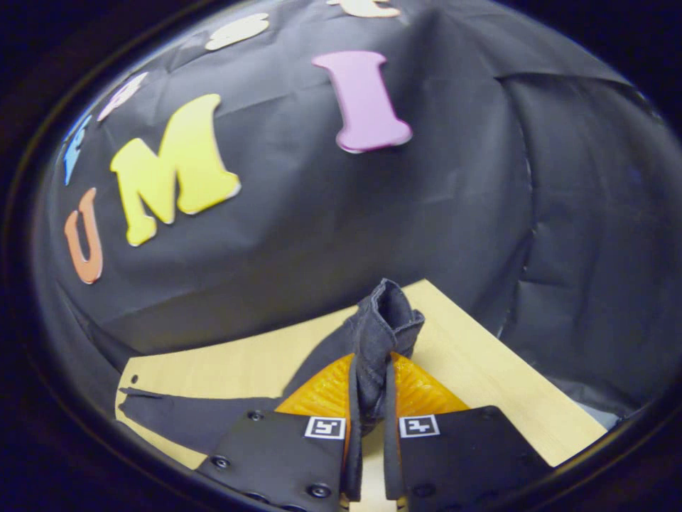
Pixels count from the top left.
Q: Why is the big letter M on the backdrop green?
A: The letter M is actually yellow, not green.
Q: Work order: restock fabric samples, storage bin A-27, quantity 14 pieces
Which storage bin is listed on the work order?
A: Bin A-27
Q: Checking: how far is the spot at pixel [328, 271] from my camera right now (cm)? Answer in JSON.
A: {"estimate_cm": 51.1}
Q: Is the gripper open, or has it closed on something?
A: Closed on dark fabric
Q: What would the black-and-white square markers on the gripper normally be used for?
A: They are normally used to let a camera track the position of the parts they're attached to.
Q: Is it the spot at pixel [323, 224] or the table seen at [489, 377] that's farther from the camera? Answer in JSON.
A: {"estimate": "spot at pixel [323, 224]"}
